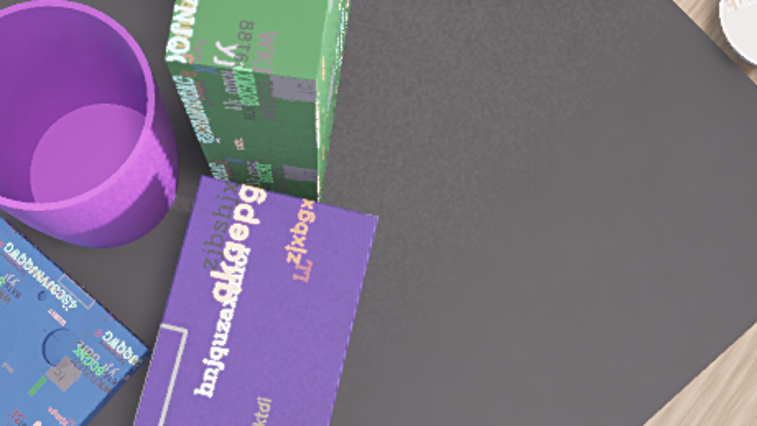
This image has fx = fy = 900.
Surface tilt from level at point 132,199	89°
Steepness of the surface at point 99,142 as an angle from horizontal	0°
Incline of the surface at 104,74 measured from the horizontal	86°
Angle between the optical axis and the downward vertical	15°
